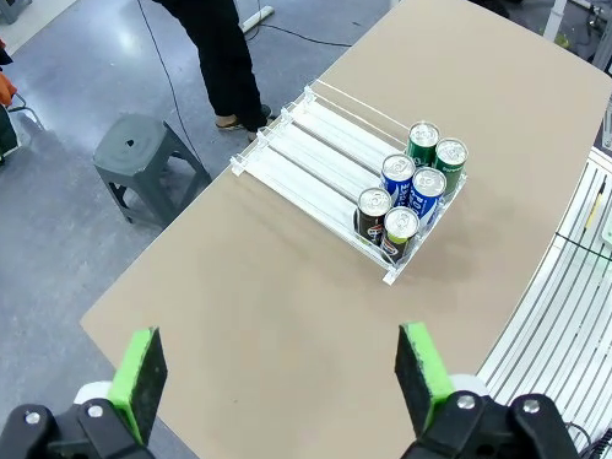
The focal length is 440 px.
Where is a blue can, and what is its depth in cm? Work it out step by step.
Position in the image: (397, 171)
Opposite edges: (381, 177), (412, 183)
Size in the image = √((412 − 381)² + (183 − 177)²) = 32 px
Actual size ≈ 4.7 cm
Distance from the camera = focal length × actual size / size in the image = 440 × 4.7 / 32 = 64.6 cm
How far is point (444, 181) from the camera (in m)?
0.638
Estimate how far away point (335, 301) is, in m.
0.714
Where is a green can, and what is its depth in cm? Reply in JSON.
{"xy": [449, 150], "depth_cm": 66.1}
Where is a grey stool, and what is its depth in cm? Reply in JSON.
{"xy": [136, 149], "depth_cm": 154.3}
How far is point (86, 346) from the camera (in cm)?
162.2
